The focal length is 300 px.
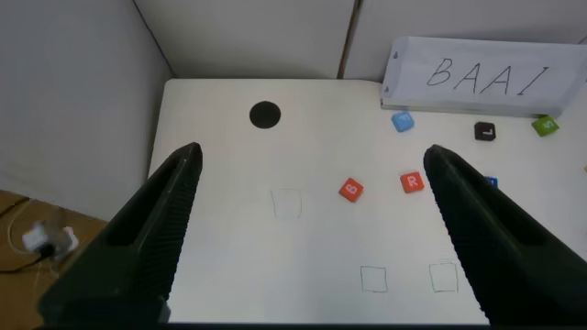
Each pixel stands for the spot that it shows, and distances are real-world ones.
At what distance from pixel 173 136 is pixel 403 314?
484mm

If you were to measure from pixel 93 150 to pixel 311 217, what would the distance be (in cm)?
32.9

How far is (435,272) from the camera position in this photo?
0.462m

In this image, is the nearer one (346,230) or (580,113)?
(346,230)

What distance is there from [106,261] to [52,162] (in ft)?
1.048

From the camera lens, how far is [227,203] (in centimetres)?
50.1

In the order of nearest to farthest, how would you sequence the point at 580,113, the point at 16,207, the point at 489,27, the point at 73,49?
the point at 73,49 < the point at 489,27 < the point at 580,113 < the point at 16,207

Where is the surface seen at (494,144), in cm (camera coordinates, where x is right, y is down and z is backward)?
(38.0, -3.6, -53.8)

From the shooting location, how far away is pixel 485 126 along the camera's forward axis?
0.531 m

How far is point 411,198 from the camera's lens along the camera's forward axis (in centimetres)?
50.3

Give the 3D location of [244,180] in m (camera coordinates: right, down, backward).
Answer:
(-0.075, 0.028, -0.515)

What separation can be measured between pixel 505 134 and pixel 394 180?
236 millimetres

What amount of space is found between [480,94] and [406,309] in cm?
39.8

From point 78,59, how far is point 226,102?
0.832 feet

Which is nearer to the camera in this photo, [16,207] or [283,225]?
[283,225]

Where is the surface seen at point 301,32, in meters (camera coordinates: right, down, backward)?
(0.022, -0.215, -0.483)

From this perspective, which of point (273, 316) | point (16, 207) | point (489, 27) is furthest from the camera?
point (16, 207)

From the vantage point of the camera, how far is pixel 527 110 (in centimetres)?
54.5

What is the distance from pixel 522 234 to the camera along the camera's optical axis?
81 millimetres

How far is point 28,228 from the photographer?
1.108 m

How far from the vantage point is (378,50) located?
20.33 inches

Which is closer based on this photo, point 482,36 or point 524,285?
point 524,285

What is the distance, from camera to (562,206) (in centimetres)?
49.9
